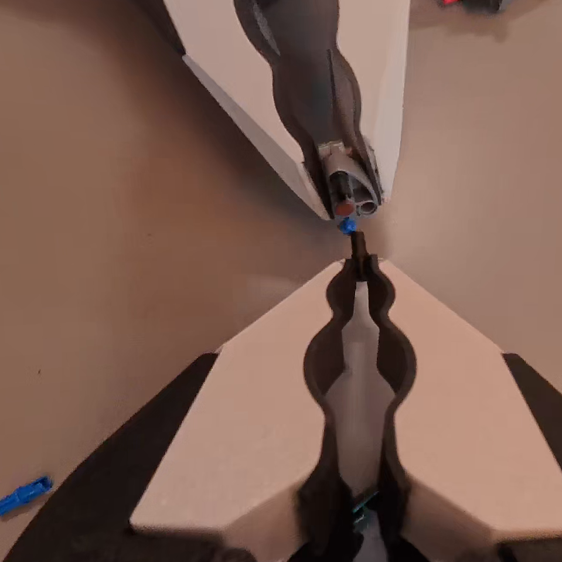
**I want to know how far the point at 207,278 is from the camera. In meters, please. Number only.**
0.184

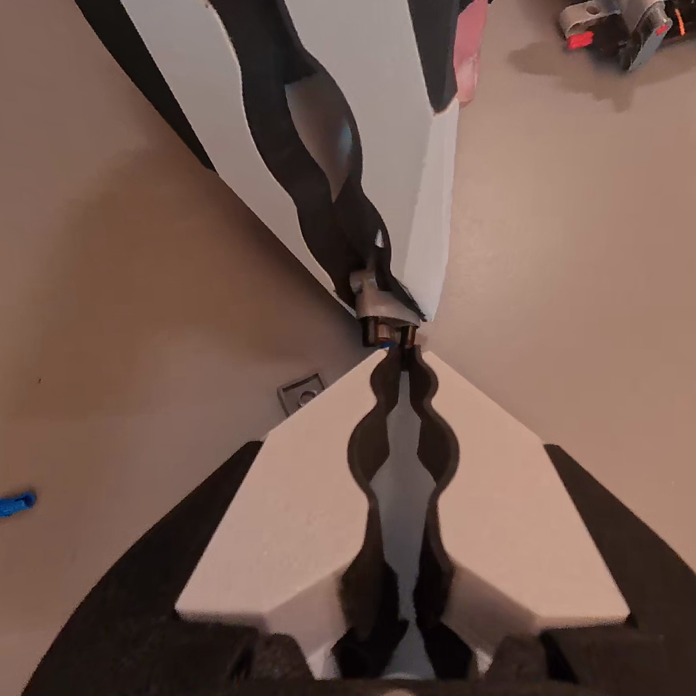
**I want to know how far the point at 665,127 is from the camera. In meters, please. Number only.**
0.183

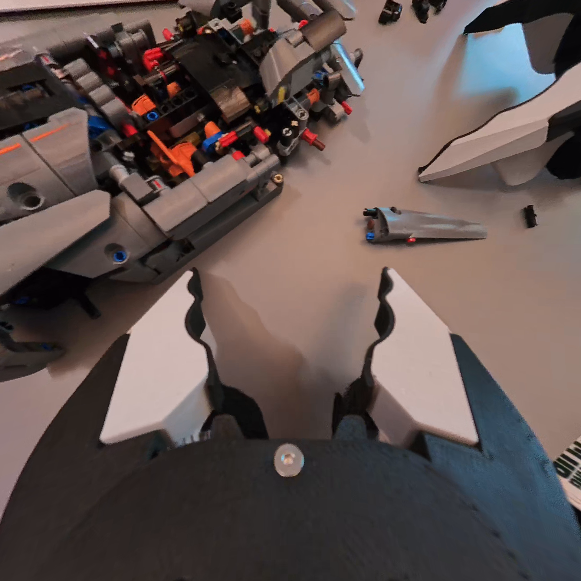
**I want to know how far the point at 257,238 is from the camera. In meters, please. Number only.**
0.159

